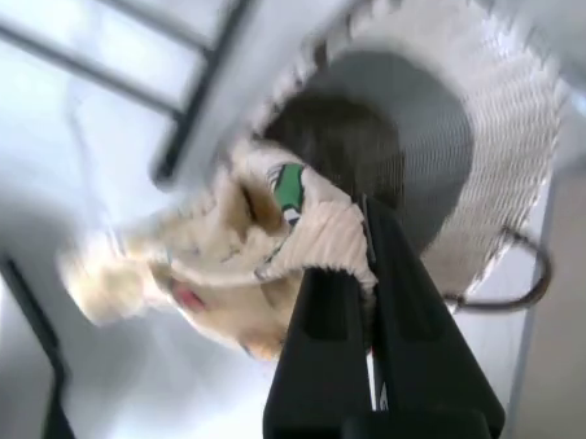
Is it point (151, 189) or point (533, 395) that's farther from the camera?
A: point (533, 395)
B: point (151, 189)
A: point (533, 395)
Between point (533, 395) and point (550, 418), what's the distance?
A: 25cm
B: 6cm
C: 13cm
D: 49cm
B: 6cm
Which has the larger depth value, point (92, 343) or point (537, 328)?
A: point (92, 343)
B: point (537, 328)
B: point (537, 328)
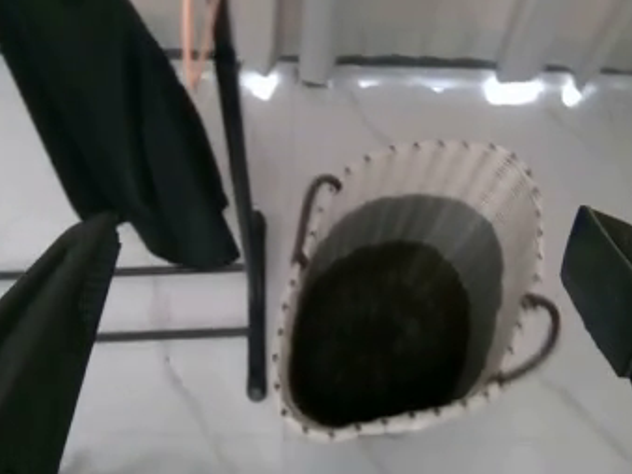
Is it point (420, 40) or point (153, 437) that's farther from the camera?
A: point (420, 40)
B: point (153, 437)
A: point (420, 40)
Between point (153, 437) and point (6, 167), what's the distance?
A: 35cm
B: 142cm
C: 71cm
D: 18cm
C: 71cm
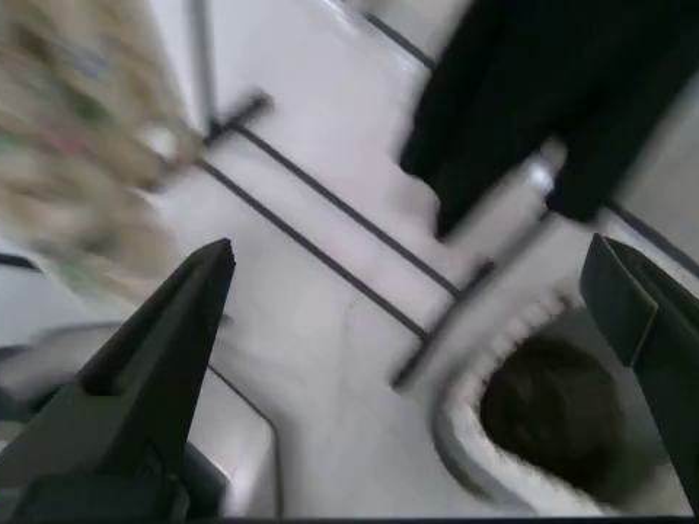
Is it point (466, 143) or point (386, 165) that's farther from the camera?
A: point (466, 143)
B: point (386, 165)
B: point (386, 165)
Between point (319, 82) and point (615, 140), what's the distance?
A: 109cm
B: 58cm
A: 109cm
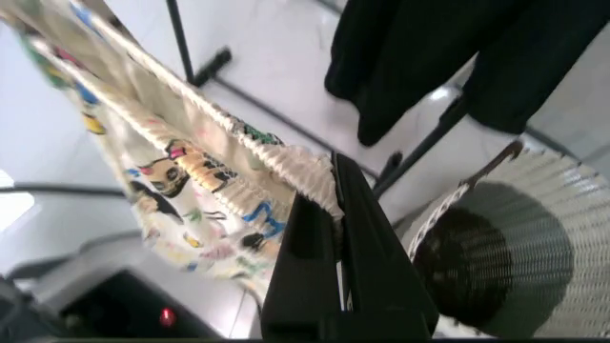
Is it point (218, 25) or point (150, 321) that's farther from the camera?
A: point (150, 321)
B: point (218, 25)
B: point (218, 25)
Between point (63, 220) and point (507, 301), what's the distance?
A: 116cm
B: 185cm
A: 116cm
